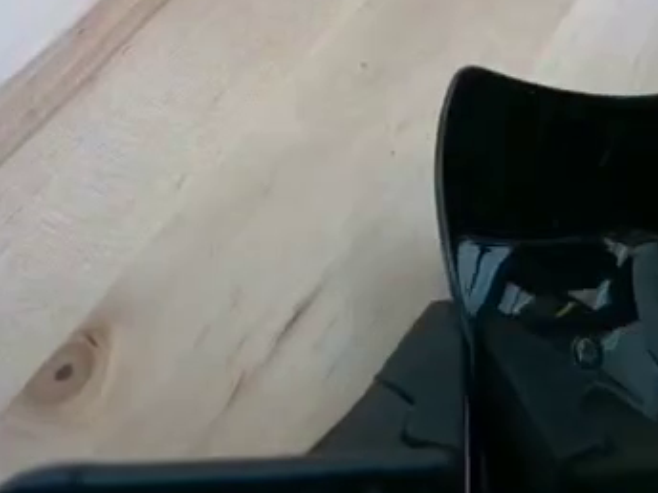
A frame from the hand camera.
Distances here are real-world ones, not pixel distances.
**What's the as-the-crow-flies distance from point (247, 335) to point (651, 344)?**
~0.088 m.

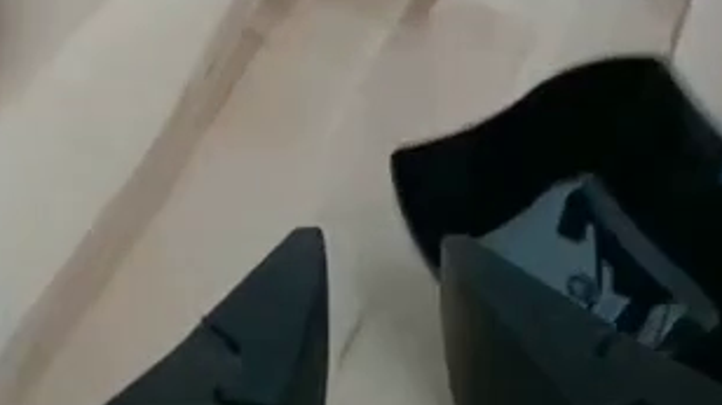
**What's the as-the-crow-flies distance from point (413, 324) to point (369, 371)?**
~0.017 m.

